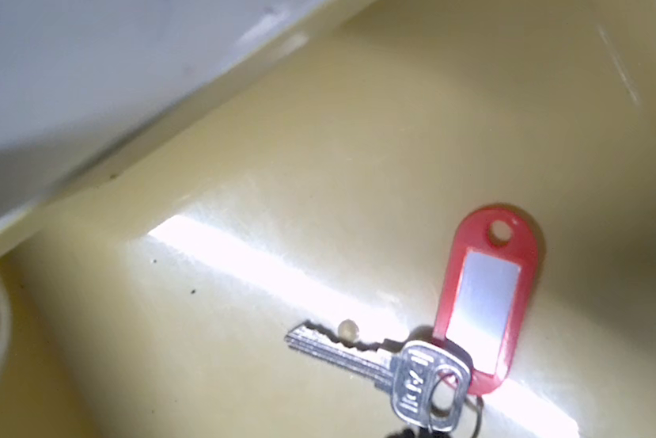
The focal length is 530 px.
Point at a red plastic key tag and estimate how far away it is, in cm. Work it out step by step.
Location: (494, 249)
Edge pixels: (471, 358), (506, 206)
Size in pixels = √((506 − 471)² + (358 − 206)²) = 156 px
True size ≈ 4.0 cm
Distance from the camera = focal length × true size ÷ size in pixels = 530 × 4.0 ÷ 156 = 13.6 cm
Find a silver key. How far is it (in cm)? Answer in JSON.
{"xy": [405, 371], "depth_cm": 15.0}
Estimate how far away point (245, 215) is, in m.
0.156
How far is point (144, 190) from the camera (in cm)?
16.1
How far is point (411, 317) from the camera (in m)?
0.149
